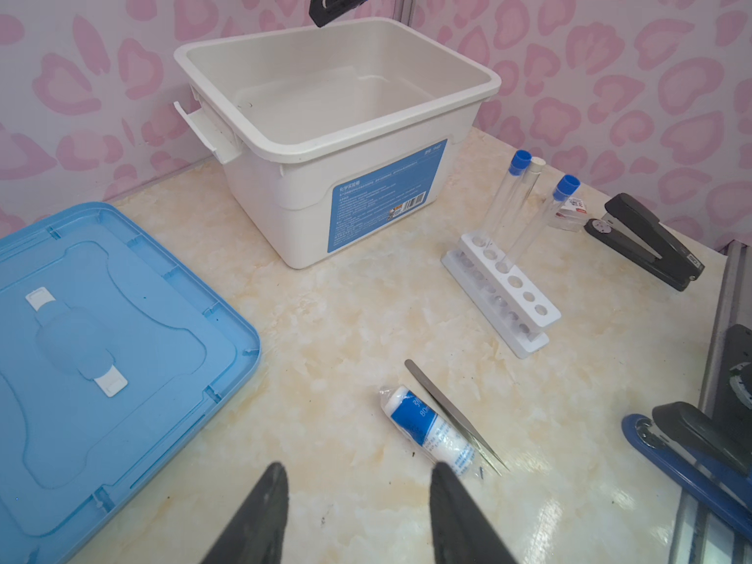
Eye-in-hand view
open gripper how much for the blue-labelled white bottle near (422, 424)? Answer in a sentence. Edge to edge, the blue-labelled white bottle near (422, 424) spans 0.031 m.
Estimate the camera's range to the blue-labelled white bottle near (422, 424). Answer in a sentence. In this image, the depth of the blue-labelled white bottle near (422, 424) is roughly 0.296 m.
